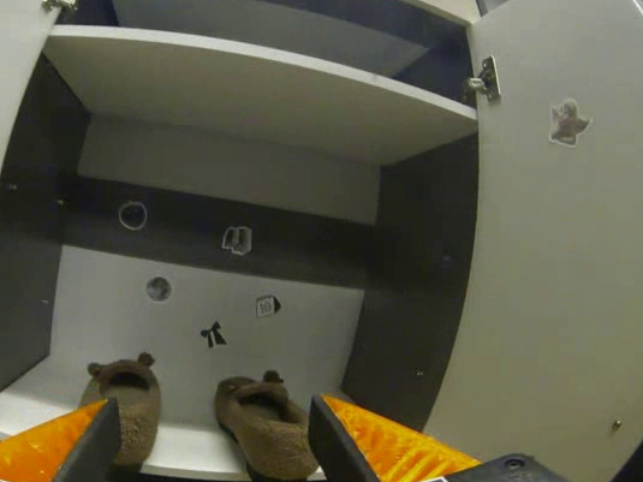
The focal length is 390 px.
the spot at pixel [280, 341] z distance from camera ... 613 mm
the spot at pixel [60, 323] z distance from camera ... 475 mm
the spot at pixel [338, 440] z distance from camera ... 114 mm
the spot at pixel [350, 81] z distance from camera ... 338 mm
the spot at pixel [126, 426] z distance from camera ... 249 mm
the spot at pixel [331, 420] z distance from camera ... 127 mm
